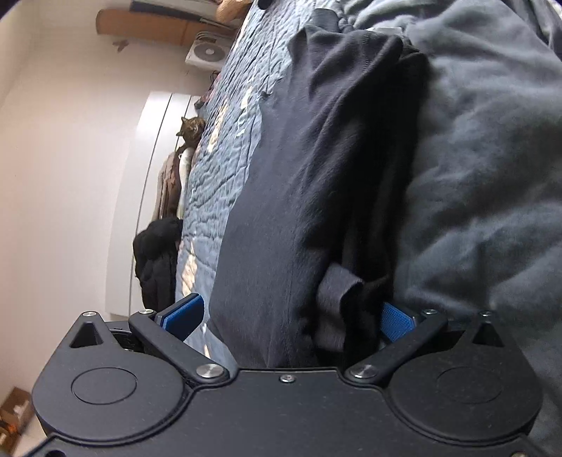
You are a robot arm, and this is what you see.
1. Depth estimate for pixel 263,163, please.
roughly 25 cm
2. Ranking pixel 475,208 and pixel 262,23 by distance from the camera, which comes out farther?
pixel 262,23
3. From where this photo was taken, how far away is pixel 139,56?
roughly 160 cm
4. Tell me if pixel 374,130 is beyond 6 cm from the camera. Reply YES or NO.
YES
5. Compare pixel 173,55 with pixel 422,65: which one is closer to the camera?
pixel 422,65
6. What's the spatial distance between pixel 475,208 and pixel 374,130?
roughly 6 cm
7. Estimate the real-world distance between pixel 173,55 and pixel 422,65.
roughly 238 cm
